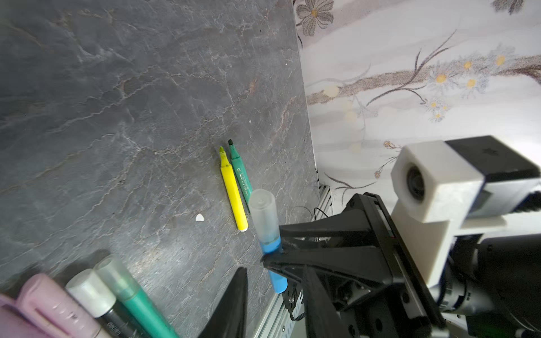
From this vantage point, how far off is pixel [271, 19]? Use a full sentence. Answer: Pixel [271, 19] sits 38.2 cm from the camera.
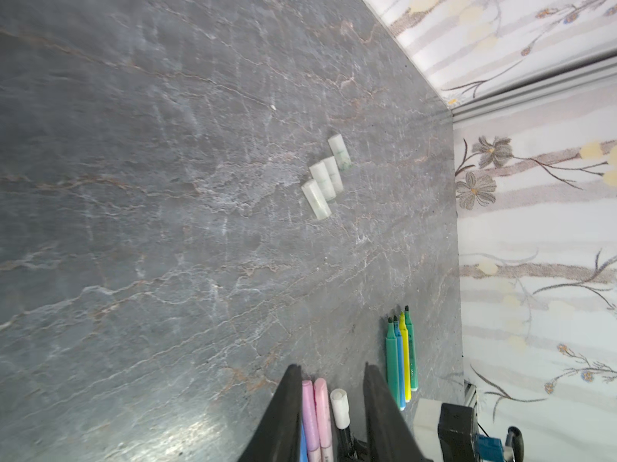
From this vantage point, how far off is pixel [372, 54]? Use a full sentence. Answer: Pixel [372, 54] sits 35.7 cm from the camera.
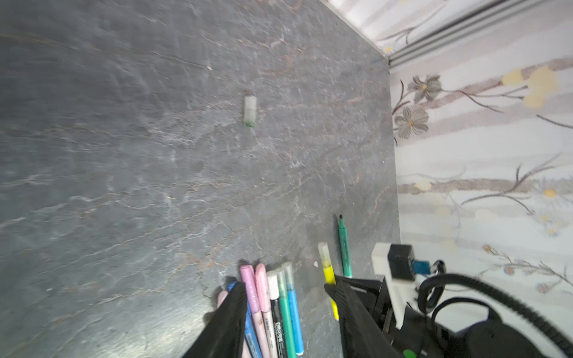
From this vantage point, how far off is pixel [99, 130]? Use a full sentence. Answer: Pixel [99, 130] sits 17.0 cm from the camera.
